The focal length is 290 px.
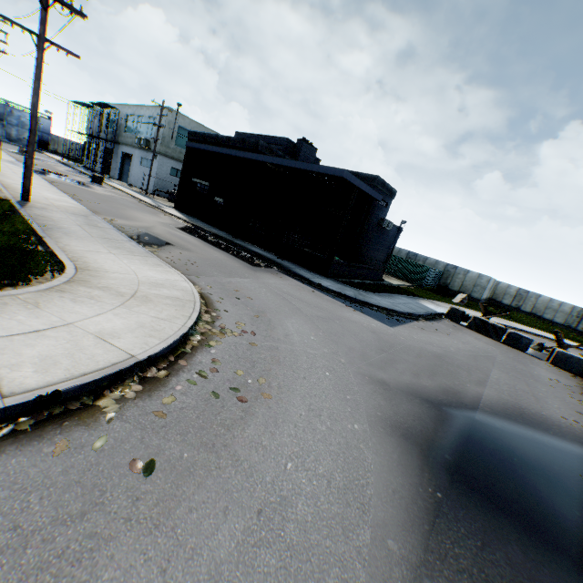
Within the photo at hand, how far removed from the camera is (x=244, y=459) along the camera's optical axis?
362cm

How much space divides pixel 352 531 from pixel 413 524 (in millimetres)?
885

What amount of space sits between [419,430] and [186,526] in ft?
14.4

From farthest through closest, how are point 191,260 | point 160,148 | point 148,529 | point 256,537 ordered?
point 160,148, point 191,260, point 256,537, point 148,529

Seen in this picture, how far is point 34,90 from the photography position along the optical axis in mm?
11047

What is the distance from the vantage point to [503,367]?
1166 centimetres

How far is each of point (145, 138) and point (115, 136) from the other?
9.20 meters

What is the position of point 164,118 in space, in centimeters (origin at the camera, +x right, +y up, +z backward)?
(-1464, 1989, -3359)

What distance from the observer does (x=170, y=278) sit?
8.59 m

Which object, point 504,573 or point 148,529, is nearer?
point 148,529

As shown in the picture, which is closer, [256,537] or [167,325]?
[256,537]

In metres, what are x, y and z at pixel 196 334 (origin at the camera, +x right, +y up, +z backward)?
(-2.03, -0.92, -6.22)

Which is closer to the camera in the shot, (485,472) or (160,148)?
(485,472)

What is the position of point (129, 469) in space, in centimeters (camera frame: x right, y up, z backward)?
(-169, -186, -305)

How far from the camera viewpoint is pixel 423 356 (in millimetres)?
9750

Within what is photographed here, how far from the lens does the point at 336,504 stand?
11.3ft

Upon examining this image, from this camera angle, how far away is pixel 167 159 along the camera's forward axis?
116 ft

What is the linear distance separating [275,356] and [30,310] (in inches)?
175

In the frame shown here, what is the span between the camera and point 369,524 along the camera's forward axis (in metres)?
3.32

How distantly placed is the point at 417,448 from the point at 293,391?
229 cm

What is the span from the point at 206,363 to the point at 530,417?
27.8 ft

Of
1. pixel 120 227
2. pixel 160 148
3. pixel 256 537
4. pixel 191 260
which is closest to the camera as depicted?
pixel 256 537

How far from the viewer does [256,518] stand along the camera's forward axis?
2.98 metres
